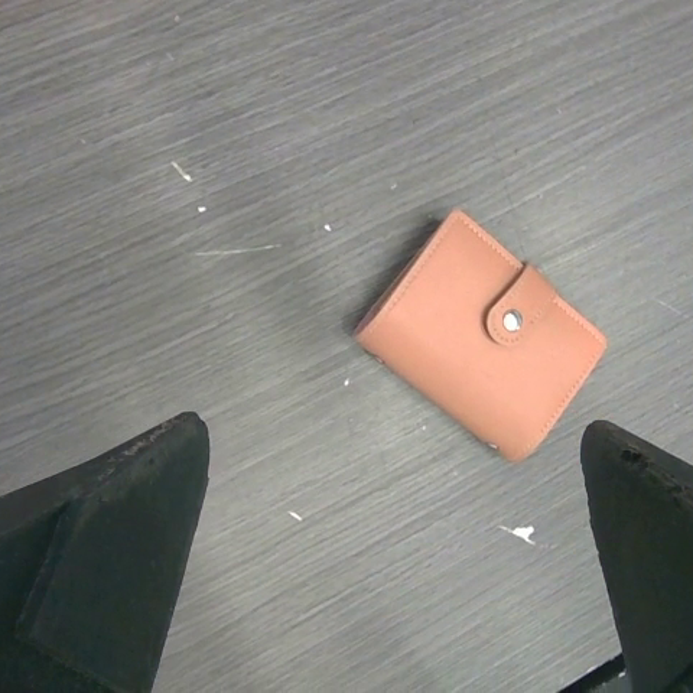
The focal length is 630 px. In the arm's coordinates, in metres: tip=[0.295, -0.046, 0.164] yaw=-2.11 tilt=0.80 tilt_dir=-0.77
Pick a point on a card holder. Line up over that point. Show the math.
Card holder: pixel (472, 328)
Spot straight below the gripper: (325, 359)
Offset right in the image ≈ 0.064 m
Offset up in the image ≈ 0.015 m
Image right, in the arm's axes = (cos(yaw), sin(yaw)) = (cos(-2.11), sin(-2.11)) = (-0.513, -0.858)
Image up, in the arm's axes = (-sin(yaw), cos(yaw)) = (0.858, -0.513)
Move = offset right * image right + offset up * image up = 0.064 * (-0.513, -0.858) + 0.015 * (0.858, -0.513) = (-0.020, -0.063) m
Goal = tip + move = (0.295, -0.046) + (-0.020, -0.063) = (0.275, -0.109) m
Distance to move = sqrt((-0.020)^2 + (-0.063)^2) = 0.066 m
Lined up before the move (within 0.02 m)? 0.066 >= 0.02, so no
